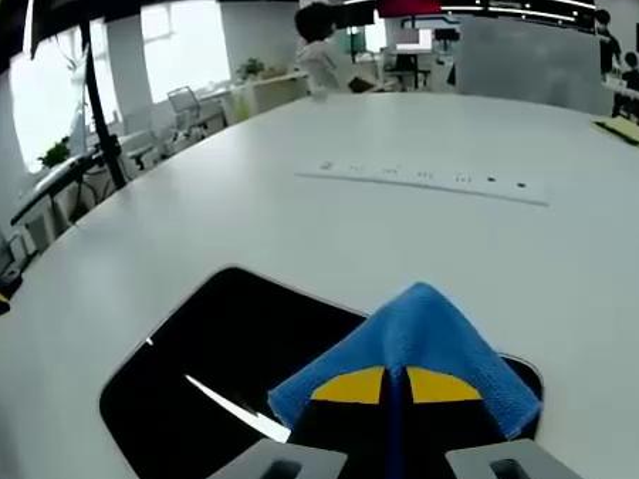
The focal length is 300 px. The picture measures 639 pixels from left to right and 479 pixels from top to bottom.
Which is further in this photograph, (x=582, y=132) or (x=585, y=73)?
(x=585, y=73)

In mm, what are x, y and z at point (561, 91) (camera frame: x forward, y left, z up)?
(554, -648, 421)

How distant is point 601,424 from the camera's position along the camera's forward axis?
0.072 meters

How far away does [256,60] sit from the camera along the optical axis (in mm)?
3503

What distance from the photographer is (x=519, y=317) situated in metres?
0.140

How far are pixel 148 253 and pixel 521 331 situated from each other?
1.117 ft

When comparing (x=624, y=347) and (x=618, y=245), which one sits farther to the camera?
(x=618, y=245)

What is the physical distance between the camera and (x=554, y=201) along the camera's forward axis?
8.73 inches

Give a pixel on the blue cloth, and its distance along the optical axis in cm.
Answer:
[405, 341], 11.5 cm

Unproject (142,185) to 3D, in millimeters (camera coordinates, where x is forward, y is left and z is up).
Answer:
(525, 363, 103)

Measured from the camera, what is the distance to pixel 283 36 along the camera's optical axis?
510.5 cm

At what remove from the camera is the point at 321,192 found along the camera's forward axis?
1.047ft

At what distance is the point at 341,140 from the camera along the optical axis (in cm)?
46.6

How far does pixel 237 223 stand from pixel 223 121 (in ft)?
14.069

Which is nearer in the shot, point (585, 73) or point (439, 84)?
point (585, 73)

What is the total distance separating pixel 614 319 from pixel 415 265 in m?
0.144

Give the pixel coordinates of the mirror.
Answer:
(220, 377)

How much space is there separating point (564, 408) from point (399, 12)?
2.978 metres

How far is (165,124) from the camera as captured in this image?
13.270 feet

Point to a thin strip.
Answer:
(425, 182)
